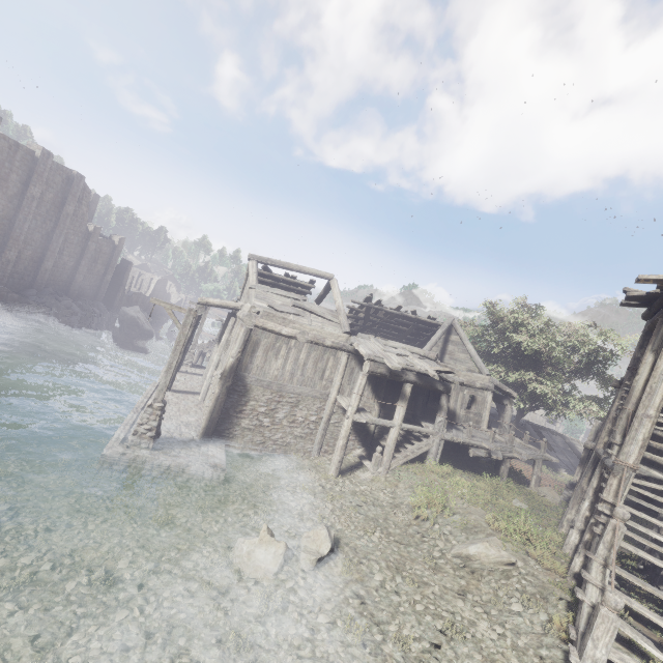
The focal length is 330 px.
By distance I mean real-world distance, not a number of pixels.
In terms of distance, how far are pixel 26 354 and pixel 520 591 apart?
25766mm

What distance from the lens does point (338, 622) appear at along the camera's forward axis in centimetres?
675

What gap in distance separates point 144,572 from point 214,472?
15.5 feet

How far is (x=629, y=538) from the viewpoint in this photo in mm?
14453

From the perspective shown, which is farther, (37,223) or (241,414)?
(37,223)

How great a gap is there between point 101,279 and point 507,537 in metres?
49.2

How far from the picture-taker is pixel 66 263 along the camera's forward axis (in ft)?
118

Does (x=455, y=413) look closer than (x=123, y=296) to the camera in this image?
Yes

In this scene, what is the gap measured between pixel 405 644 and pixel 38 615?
663cm

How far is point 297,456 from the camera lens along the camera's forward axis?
15.5 metres

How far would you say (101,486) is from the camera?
9812 mm

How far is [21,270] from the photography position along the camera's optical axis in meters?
30.9

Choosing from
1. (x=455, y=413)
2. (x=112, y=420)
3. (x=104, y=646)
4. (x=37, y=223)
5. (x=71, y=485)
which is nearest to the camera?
(x=104, y=646)

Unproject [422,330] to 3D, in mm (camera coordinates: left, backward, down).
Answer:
(-6742, -24656, -39)

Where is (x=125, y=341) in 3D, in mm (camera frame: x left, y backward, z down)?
(21517, -34688, 1030)

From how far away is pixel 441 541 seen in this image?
10.2m

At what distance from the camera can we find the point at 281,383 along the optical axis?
15039 mm

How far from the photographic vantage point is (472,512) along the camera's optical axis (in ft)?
37.8

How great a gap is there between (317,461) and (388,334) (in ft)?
40.2

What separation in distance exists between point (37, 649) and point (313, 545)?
5.46 meters

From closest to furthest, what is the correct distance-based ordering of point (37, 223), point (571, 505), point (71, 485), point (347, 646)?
point (347, 646) < point (71, 485) < point (571, 505) < point (37, 223)

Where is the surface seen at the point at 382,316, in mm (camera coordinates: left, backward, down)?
(-3589, -23203, -1051)

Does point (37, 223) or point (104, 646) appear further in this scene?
point (37, 223)
